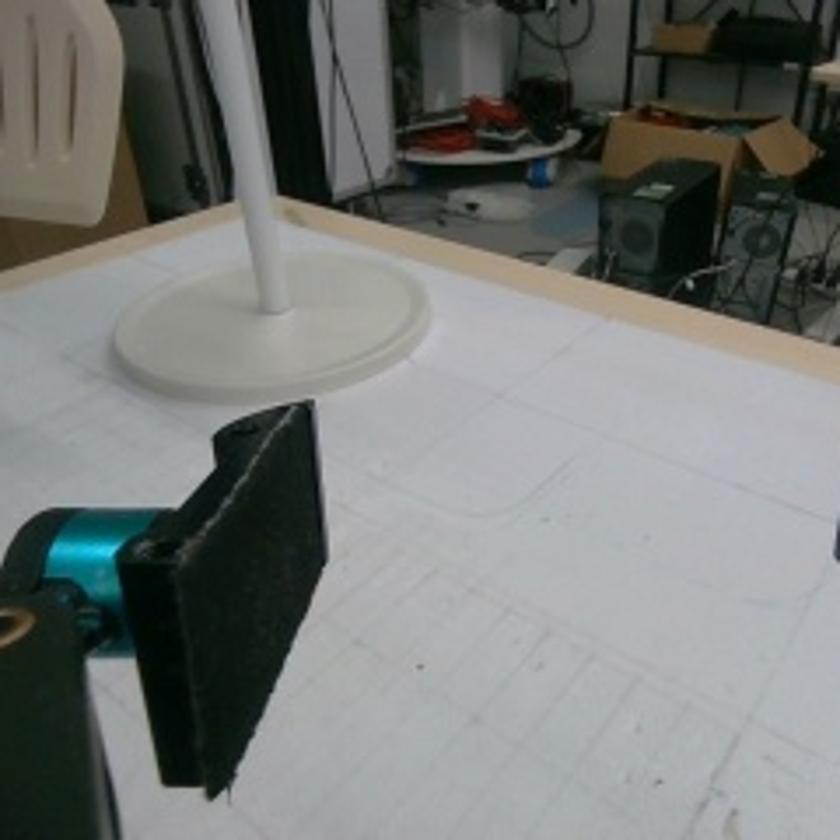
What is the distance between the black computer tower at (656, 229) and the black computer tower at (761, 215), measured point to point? Close to 23.8 cm.
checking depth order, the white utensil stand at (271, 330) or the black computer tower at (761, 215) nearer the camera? Closer: the white utensil stand
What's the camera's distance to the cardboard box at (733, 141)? 245.2 cm or so.
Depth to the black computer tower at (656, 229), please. 171.3 cm.
